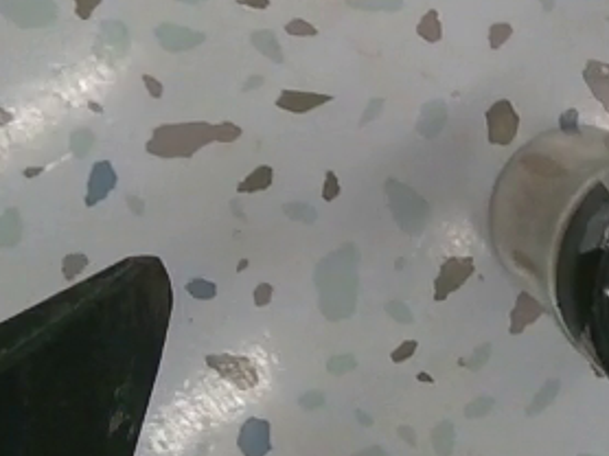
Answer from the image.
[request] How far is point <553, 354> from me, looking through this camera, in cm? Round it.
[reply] 31
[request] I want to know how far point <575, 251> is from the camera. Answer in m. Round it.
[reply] 0.20
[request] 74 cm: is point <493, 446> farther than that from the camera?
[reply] No.
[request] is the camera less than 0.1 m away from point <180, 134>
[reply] No.
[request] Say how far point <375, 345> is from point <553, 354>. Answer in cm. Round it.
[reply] 7
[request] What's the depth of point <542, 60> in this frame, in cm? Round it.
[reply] 29
